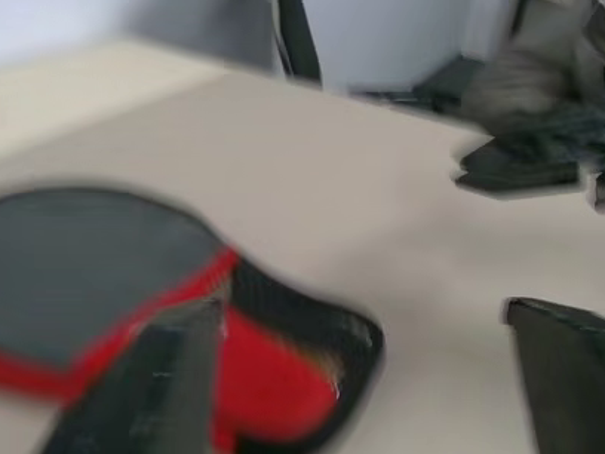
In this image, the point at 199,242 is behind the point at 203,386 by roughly 29 centimetres.
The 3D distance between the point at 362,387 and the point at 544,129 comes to 16 centimetres.
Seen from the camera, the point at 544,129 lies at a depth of 29 centimetres.
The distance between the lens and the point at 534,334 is 10 centimetres.
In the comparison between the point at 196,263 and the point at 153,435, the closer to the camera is the point at 153,435.
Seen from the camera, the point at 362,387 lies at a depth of 29 centimetres.
